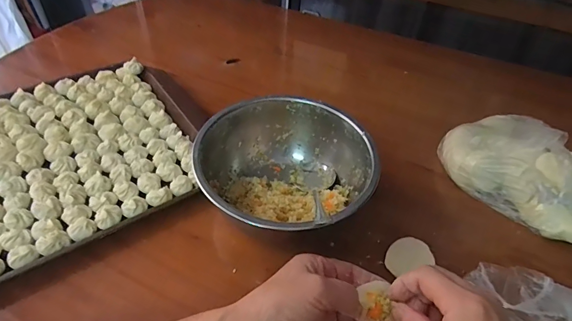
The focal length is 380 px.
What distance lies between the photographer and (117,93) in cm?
54.5

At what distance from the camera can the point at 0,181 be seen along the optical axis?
1.382 feet

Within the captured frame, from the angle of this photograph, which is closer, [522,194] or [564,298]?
[564,298]

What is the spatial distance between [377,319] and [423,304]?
0.039 metres

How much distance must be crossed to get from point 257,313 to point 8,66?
1.162 meters

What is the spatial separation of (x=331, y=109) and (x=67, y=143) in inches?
12.70

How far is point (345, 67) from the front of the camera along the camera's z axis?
101.3 cm

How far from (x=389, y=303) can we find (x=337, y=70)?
0.794m

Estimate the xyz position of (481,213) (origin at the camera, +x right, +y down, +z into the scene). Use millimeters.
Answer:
(246, 67, 482)

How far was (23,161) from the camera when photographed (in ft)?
1.446

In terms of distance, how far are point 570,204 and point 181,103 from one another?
50.0 cm

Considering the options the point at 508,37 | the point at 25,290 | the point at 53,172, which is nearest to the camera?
the point at 25,290

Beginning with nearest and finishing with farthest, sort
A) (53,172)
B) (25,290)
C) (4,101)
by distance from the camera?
1. (25,290)
2. (53,172)
3. (4,101)

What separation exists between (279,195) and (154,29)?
799mm

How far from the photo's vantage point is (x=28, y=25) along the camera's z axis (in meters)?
1.293

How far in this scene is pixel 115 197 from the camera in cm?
42.4

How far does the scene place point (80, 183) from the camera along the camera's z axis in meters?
0.433

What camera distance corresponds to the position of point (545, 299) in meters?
0.374

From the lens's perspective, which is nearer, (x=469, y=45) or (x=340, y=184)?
(x=340, y=184)

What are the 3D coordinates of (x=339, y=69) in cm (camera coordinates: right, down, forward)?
(14.3, -24.4, 102.1)

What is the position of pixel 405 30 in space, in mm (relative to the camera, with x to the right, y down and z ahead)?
(272, -297, 873)

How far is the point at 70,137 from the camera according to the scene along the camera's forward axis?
0.476 metres

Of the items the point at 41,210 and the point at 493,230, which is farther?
the point at 493,230
